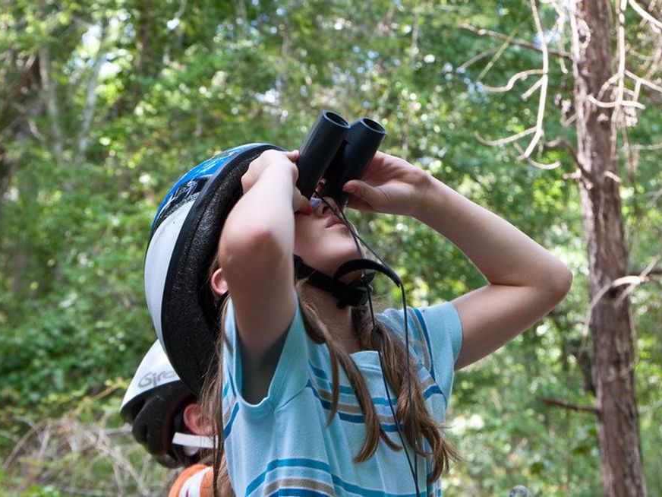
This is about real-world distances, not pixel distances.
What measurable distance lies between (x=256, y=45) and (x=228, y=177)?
7853mm

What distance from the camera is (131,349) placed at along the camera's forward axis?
9.56 metres

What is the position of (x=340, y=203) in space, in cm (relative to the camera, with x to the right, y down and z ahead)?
(2, -8, 184)

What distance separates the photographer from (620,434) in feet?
15.8

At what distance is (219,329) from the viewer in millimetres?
1865

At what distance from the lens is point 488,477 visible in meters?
9.03

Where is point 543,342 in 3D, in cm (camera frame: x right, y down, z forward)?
(230, 101, 1065)

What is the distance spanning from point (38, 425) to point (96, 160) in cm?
673

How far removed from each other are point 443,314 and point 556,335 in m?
8.76

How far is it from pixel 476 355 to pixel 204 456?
112cm

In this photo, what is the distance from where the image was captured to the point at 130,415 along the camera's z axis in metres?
3.25

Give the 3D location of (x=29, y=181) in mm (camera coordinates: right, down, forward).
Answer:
(-3941, -880, 12807)

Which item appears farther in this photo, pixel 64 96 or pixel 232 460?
pixel 64 96

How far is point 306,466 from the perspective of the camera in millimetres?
1531

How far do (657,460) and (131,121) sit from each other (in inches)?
251

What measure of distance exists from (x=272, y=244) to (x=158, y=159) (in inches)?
338

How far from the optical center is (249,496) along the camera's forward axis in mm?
1568

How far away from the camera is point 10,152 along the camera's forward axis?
44.6 feet

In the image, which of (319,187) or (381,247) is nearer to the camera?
(319,187)

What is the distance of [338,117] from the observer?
1741 millimetres

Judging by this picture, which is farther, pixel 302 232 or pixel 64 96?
pixel 64 96

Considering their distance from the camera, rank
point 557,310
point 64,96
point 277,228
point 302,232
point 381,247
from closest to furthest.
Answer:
point 277,228 → point 302,232 → point 381,247 → point 557,310 → point 64,96

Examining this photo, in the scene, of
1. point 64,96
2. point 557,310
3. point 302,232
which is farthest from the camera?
point 64,96
